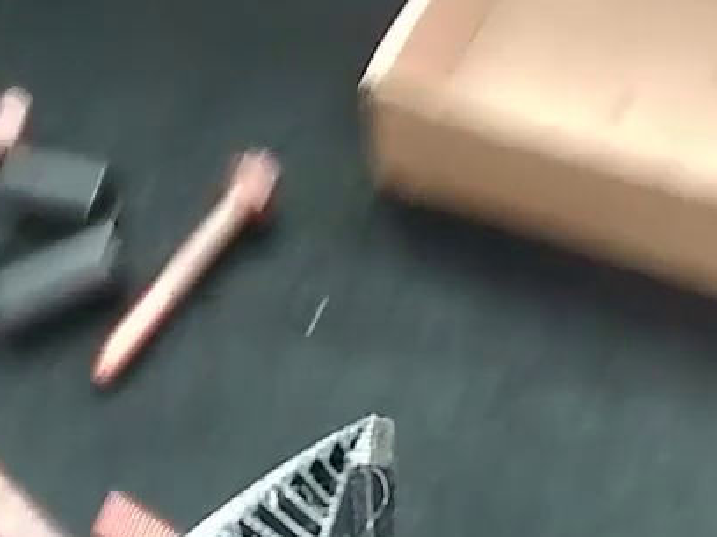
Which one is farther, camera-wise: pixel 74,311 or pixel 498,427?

pixel 74,311

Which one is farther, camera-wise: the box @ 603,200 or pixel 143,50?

pixel 143,50

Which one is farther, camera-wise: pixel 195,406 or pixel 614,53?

pixel 614,53

